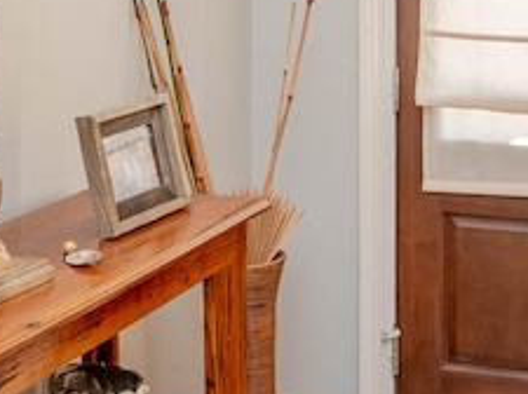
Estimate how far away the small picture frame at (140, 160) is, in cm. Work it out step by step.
Opposite edges: (107, 112), (139, 228)
Actual size ≈ 19.3 cm
Apparent size = √((139 - 107)² + (228 - 112)²) = 120 px
Focal length ≈ 1560 px
Depth = focal length · actual size / apparent size = 1560 · 19.3 / 120 = 250.9 cm
